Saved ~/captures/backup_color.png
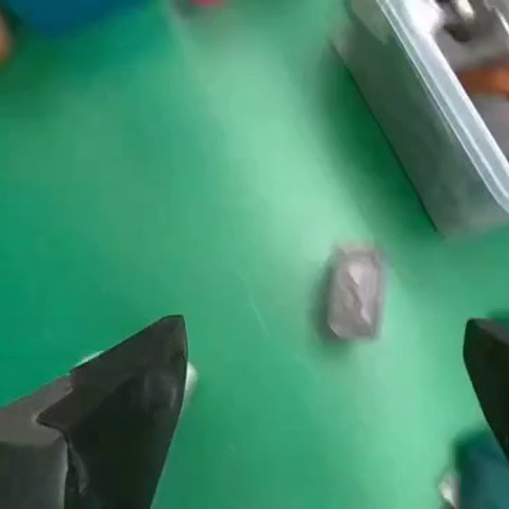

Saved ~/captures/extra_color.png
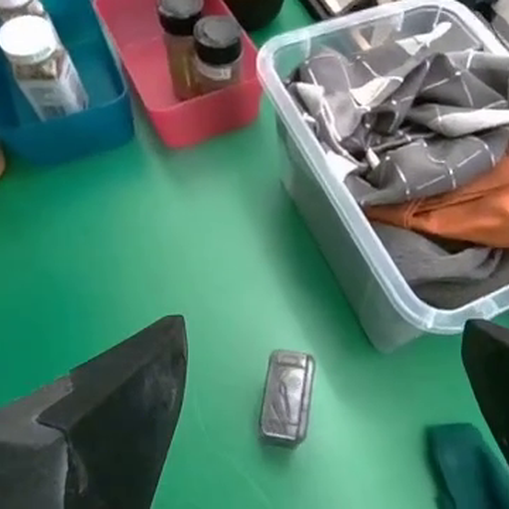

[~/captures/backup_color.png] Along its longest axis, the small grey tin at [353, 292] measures 5.8 cm.
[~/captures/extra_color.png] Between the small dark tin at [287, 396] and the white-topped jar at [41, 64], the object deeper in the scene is the white-topped jar.
